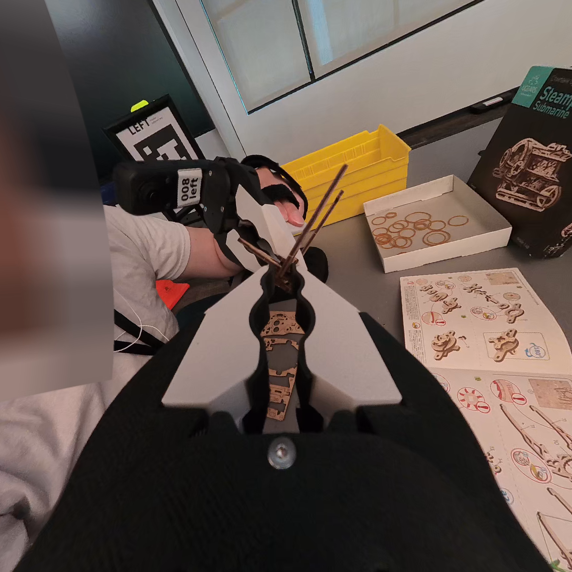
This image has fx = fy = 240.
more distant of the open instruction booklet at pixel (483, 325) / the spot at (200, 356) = open instruction booklet at pixel (483, 325)
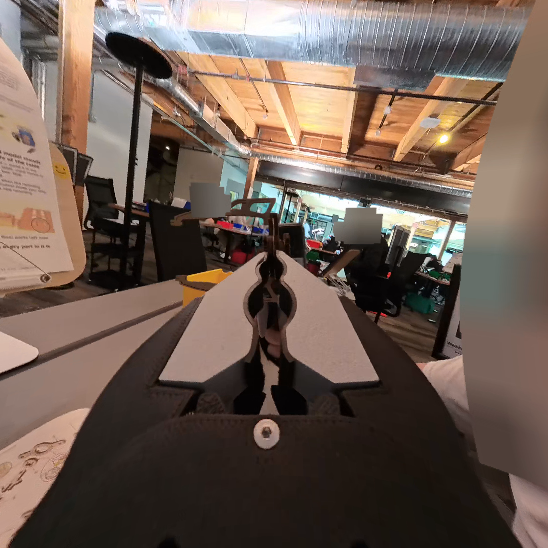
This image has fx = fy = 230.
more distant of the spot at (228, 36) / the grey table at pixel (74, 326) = spot at (228, 36)
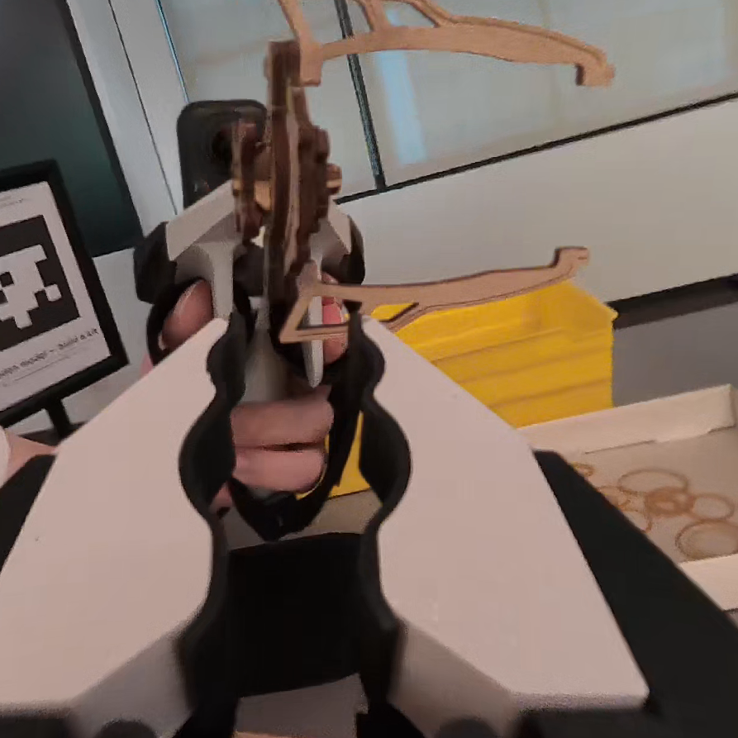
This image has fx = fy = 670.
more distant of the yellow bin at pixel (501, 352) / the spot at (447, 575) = yellow bin at pixel (501, 352)
